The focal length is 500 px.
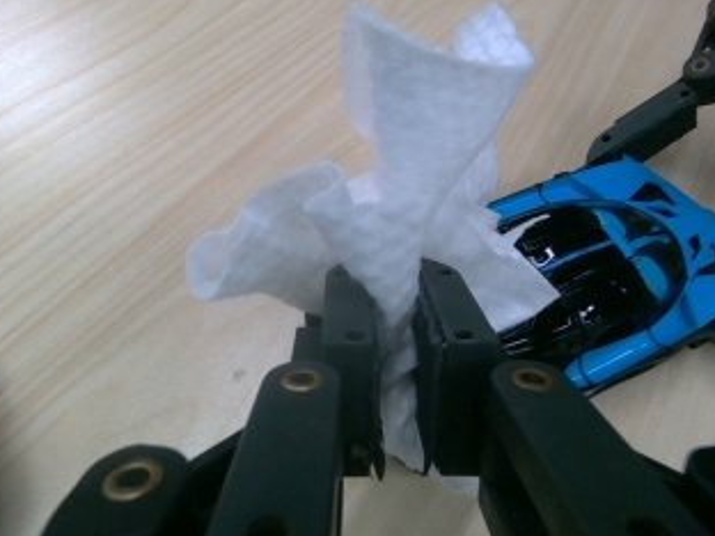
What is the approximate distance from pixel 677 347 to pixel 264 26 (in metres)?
0.21

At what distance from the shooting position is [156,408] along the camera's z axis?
13.6cm

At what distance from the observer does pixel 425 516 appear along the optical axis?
5.14 inches

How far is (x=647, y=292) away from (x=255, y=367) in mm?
115

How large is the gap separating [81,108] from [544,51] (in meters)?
0.21

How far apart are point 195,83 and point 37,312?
4.34 inches

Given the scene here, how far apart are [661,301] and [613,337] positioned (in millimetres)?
23

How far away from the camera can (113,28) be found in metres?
0.21

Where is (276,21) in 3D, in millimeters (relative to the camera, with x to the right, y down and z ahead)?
(-38, -115, 230)

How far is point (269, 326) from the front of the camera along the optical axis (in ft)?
0.50

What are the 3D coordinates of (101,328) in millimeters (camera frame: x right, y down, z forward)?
(-76, 18, 145)

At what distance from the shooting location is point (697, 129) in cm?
22.6

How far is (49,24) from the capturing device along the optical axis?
0.21m

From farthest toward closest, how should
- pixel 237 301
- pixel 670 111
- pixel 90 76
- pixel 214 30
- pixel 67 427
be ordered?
pixel 214 30 → pixel 90 76 → pixel 670 111 → pixel 237 301 → pixel 67 427

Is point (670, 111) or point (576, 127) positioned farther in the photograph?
point (576, 127)

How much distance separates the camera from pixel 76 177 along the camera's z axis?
172mm

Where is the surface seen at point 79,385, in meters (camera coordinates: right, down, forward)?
(-0.078, 0.033, 0.136)

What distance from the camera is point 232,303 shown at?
0.506 feet

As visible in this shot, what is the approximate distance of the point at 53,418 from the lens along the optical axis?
13.1cm

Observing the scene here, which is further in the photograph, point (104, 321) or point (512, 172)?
point (512, 172)

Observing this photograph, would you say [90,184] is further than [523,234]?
Yes

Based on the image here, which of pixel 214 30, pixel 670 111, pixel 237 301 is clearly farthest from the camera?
pixel 214 30

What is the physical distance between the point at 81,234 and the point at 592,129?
0.21 m
